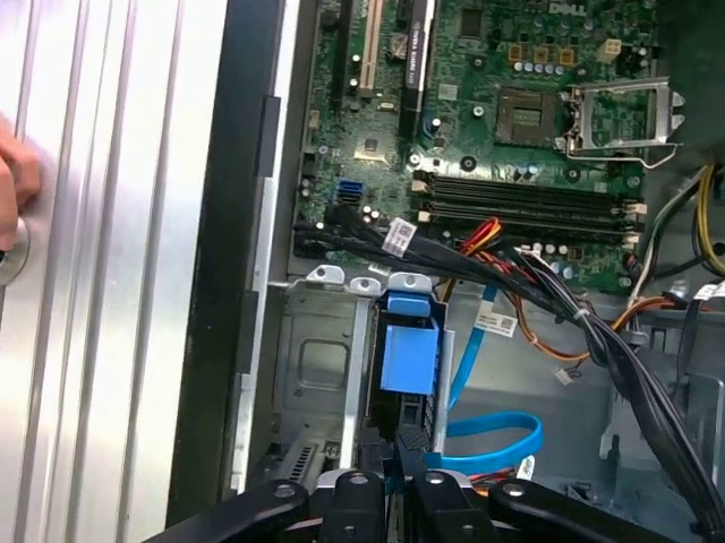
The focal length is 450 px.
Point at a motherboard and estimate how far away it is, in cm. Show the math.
Location: (459, 113)
Edge pixels: (308, 107), (674, 151)
Apparent size = sqrt((674 - 308)**2 + (151 - 107)**2) = 369 px
True size ~ 25.1 cm
Distance = focal length * true size / apparent size = 450 * 25.1 / 369 = 30.6 cm
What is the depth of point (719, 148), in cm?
27.7
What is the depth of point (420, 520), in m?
0.106
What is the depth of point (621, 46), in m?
0.319
